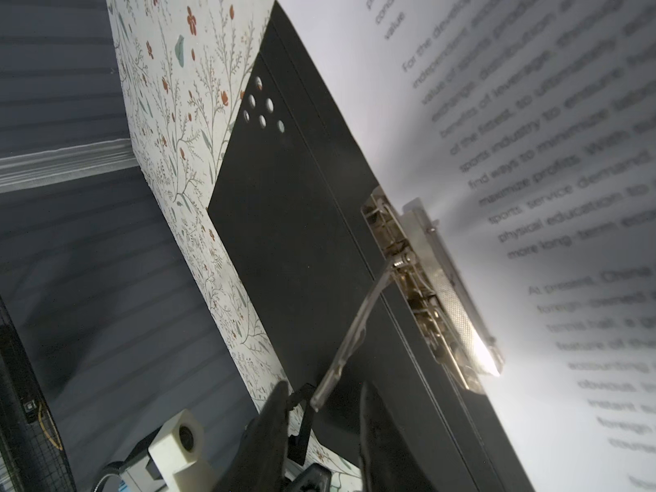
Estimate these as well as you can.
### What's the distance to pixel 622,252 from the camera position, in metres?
0.076 metres

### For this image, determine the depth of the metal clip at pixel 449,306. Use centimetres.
12.0 centimetres

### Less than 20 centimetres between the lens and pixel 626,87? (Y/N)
Y

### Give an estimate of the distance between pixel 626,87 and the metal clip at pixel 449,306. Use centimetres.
8.3 centimetres

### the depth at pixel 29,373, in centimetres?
39.5 centimetres

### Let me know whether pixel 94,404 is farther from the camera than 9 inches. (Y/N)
Y

